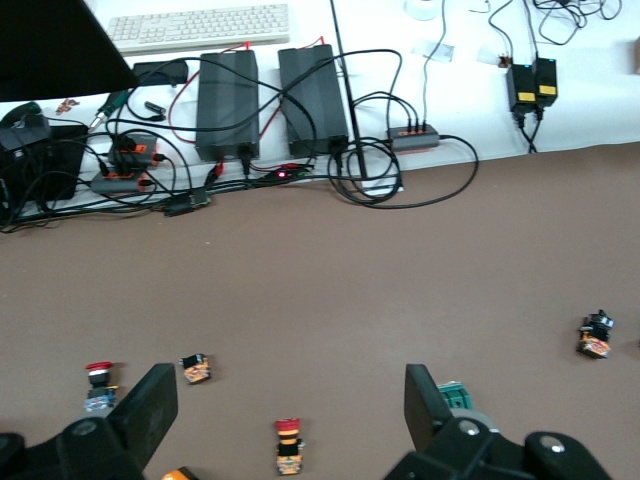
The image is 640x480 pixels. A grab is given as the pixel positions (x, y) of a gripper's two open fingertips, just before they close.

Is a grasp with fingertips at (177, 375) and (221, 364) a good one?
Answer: Yes

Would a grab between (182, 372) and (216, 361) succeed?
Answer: Yes

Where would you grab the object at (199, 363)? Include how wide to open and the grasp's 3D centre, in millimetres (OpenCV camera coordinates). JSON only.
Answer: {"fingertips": [[183, 375], [215, 361]], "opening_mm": 55, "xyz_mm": [-203, 204, 635]}

